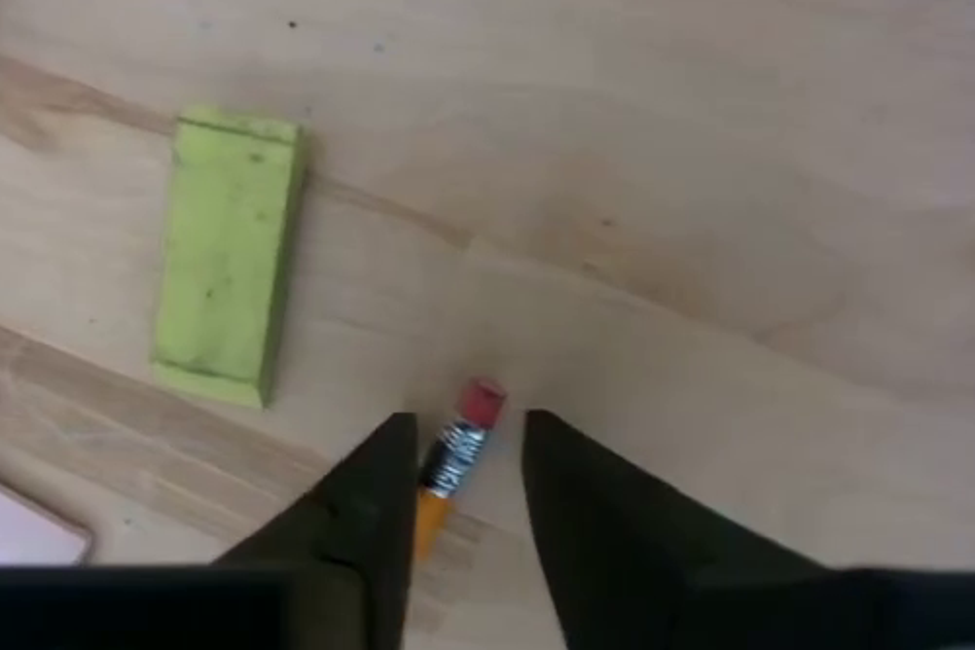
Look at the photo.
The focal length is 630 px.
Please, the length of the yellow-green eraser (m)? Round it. 0.04 m, roughly.
